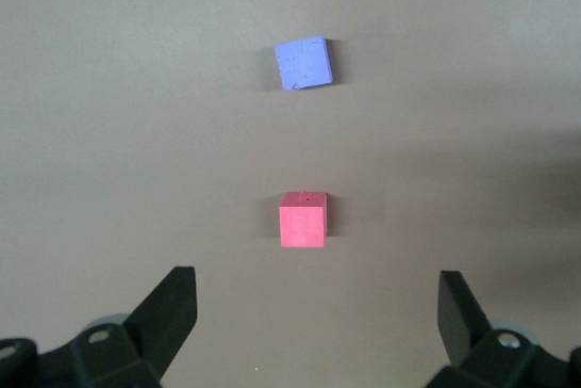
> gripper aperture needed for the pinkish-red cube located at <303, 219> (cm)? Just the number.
6.5
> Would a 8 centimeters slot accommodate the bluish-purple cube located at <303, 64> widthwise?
yep
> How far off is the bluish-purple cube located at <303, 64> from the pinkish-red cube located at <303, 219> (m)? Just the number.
0.206
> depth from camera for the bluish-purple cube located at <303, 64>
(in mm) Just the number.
521
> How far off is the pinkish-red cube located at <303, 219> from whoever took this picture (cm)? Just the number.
56.0
